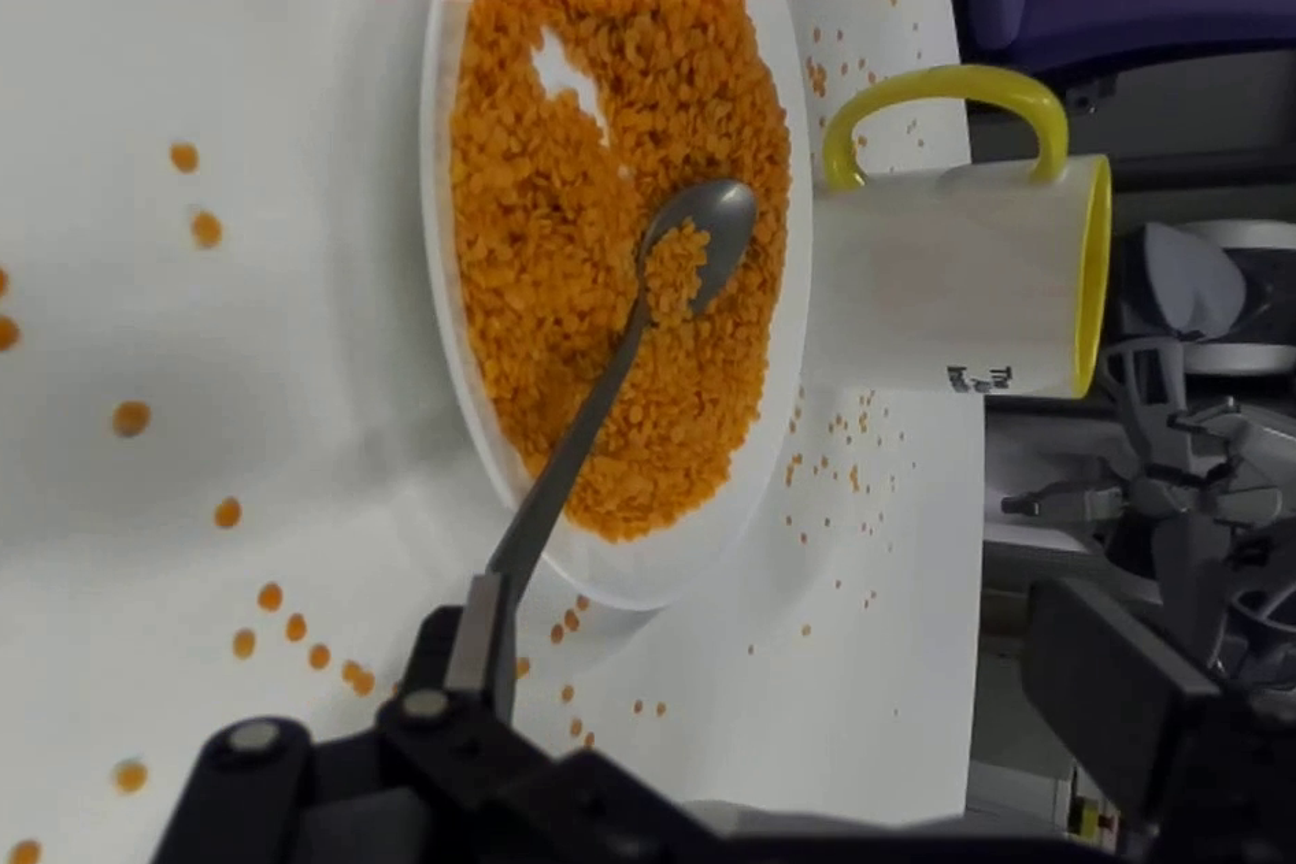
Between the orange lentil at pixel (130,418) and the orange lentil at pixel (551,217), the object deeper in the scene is the orange lentil at pixel (551,217).
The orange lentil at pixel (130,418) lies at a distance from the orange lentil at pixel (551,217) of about 9.8 centimeters.
